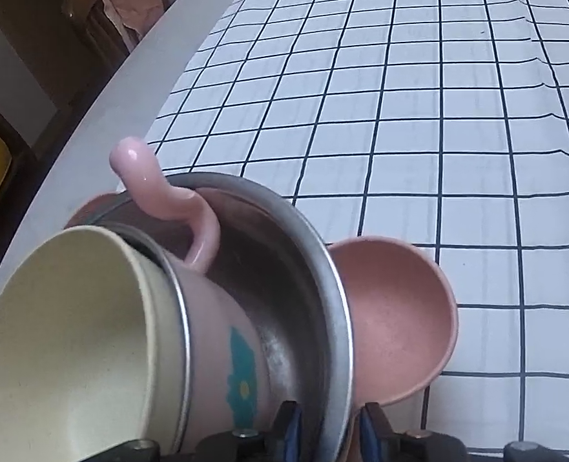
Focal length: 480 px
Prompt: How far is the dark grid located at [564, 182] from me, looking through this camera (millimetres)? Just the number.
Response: 261

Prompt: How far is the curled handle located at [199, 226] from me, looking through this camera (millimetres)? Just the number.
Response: 185

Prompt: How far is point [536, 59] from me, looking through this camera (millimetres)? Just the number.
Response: 341

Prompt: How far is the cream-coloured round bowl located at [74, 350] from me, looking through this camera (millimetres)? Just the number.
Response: 172

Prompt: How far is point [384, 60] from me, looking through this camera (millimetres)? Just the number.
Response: 391

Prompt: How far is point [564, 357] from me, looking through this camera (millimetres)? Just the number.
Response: 199

